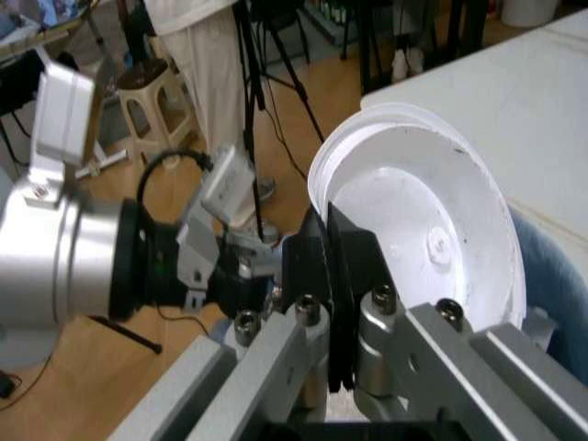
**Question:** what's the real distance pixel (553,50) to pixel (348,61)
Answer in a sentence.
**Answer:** Pixel (348,61) lies at a distance from pixel (553,50) of about 2.1 m.

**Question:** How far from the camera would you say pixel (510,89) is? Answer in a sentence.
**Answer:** Judging by eye, pixel (510,89) is 0.5 m from the camera.

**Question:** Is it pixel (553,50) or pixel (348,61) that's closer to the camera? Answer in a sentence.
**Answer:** When pixel (553,50) and pixel (348,61) are compared by distance to the camera, the closer is pixel (553,50).

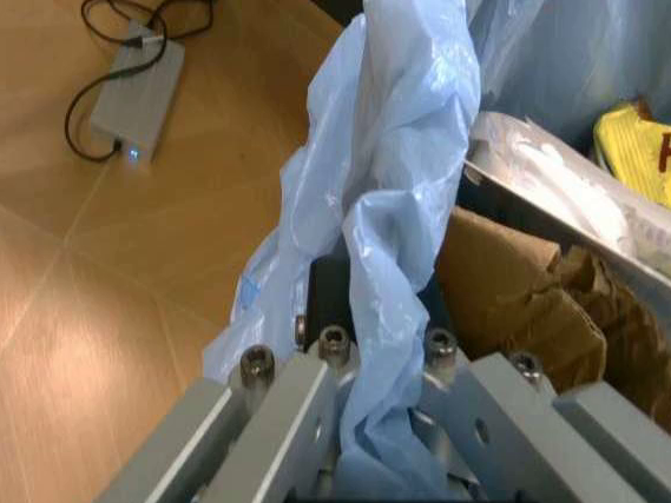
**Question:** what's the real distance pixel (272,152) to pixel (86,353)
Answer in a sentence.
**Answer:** Pixel (86,353) lies at a distance from pixel (272,152) of about 0.6 m.

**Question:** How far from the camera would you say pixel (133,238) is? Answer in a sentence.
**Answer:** Judging by eye, pixel (133,238) is 0.9 m from the camera.

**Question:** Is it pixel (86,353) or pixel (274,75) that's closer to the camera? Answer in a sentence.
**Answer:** When pixel (86,353) and pixel (274,75) are compared by distance to the camera, the closer is pixel (86,353).

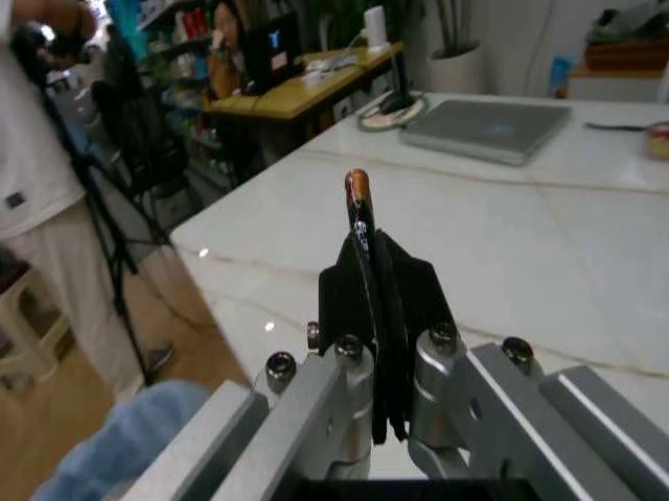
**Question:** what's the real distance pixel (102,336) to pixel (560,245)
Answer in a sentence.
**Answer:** Pixel (560,245) lies at a distance from pixel (102,336) of about 1.5 m.

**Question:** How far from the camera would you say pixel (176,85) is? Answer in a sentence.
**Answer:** Judging by eye, pixel (176,85) is 3.6 m from the camera.

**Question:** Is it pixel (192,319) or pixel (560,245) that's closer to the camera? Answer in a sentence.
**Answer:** When pixel (192,319) and pixel (560,245) are compared by distance to the camera, the closer is pixel (560,245).

